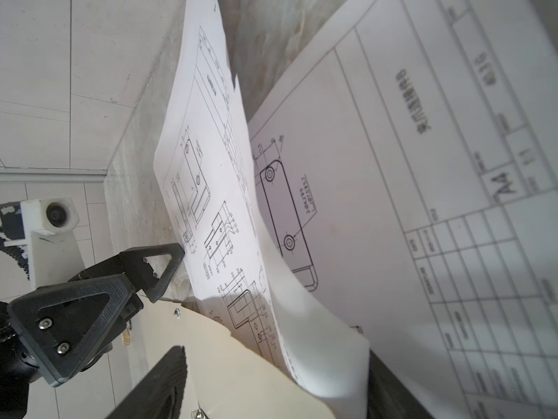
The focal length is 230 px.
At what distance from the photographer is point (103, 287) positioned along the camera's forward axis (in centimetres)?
17.4

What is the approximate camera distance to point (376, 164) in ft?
0.308

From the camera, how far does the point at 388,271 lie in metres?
0.094

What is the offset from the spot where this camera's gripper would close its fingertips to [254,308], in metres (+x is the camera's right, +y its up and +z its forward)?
(-0.013, -0.011, 0.073)

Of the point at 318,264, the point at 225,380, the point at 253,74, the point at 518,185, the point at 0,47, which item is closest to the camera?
the point at 518,185

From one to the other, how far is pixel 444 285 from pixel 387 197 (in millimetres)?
34

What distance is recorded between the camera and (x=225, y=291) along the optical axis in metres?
0.191

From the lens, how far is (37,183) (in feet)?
2.021

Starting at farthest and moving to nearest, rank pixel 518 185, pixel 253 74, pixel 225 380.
pixel 225 380
pixel 253 74
pixel 518 185

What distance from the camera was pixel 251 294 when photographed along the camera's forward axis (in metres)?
0.164

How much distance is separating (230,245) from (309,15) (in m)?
0.137

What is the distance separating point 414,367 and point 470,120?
0.272 ft

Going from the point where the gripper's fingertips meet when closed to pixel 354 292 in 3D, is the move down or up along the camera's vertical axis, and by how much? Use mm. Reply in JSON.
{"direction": "up", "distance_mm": 20}

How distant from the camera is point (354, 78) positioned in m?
0.098

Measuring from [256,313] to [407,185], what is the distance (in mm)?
125

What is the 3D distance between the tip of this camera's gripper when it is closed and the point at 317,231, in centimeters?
5.7

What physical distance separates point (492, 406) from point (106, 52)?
1.321 ft

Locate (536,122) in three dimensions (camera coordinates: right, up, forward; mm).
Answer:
(66, 21, 64)

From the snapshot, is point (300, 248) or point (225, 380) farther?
point (225, 380)

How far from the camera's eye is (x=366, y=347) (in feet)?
0.284

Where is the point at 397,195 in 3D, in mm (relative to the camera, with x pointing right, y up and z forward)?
(44, 4, 89)

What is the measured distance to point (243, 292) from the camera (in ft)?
0.562

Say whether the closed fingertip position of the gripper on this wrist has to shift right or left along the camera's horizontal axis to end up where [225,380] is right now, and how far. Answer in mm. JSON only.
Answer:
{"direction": "left", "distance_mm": 44}

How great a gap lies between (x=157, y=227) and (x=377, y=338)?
30.6 centimetres

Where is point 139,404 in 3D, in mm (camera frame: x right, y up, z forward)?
(-39, -50, 60)

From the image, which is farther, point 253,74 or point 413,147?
point 253,74
